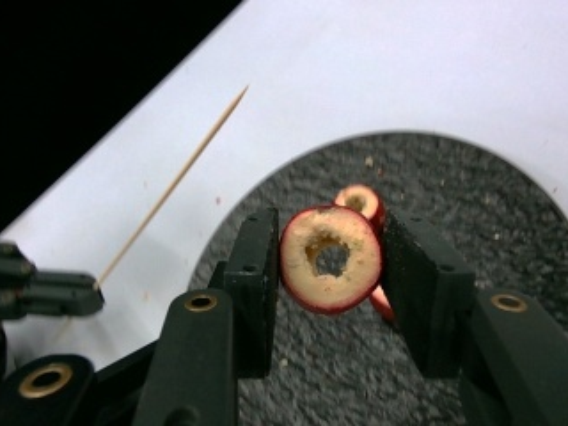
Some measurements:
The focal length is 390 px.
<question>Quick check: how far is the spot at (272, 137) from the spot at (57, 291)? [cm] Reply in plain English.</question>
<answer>A straight line from the spot at (272, 137) to the spot at (57, 291) would be 19.6cm long.</answer>
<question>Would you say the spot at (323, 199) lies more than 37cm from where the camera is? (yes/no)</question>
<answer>No.</answer>
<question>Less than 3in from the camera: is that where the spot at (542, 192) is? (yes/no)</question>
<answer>No.</answer>
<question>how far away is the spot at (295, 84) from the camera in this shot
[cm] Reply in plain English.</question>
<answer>The range from the camera to the spot at (295, 84) is 36.6cm.</answer>
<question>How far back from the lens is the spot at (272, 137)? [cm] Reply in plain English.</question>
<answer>The depth of the spot at (272, 137) is 33.5cm.</answer>
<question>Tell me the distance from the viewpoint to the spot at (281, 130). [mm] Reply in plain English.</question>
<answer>The distance from the camera to the spot at (281, 130) is 335mm.</answer>
